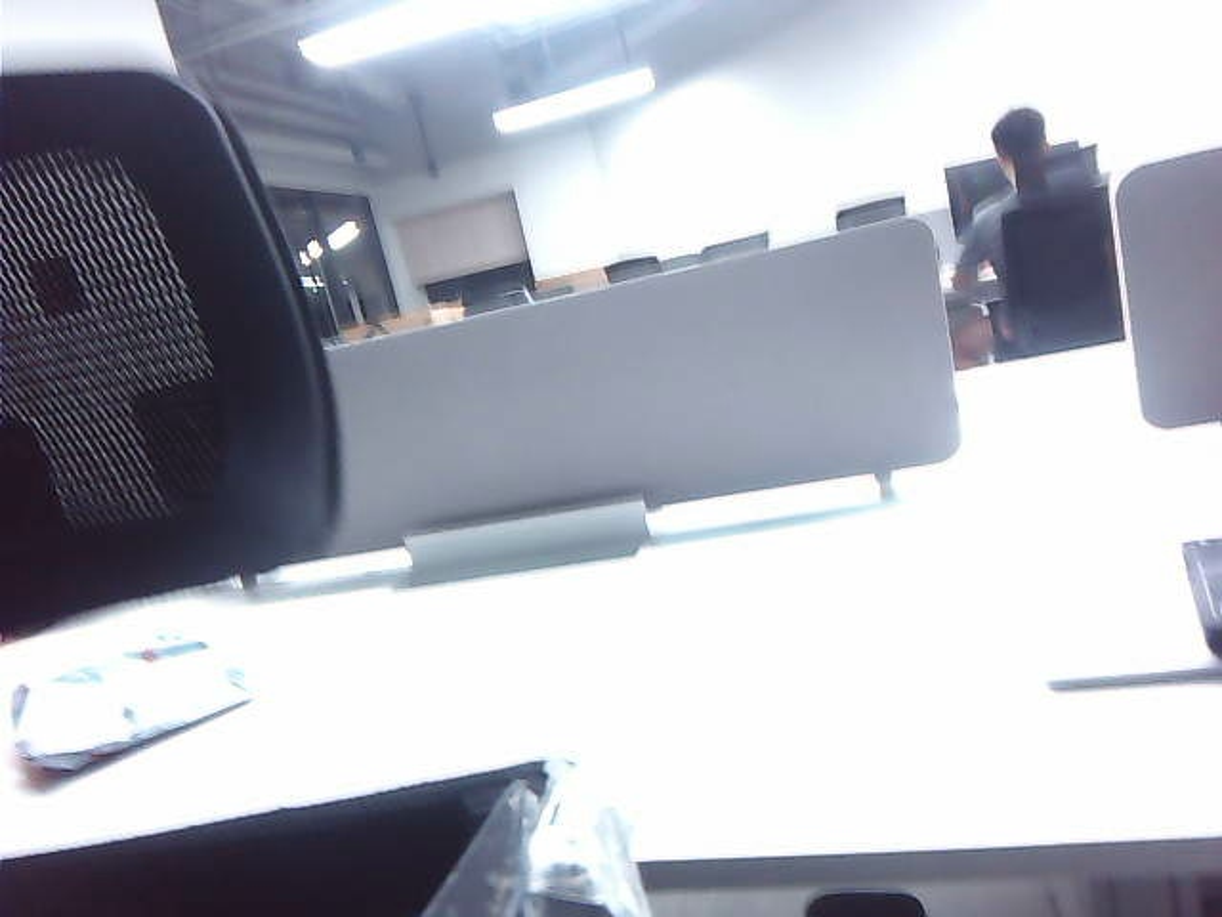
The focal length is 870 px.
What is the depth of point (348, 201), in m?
6.61
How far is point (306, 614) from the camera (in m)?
1.22
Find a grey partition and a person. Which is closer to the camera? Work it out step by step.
Grey partition: pixel (650, 413), depth ≈ 118.6 cm
Person: pixel (1024, 193), depth ≈ 325.6 cm
Compare the depths: 118.6 < 325.6
Closer to the camera: grey partition
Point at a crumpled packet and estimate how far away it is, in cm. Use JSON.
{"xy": [115, 698], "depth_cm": 93.8}
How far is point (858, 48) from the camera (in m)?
5.06
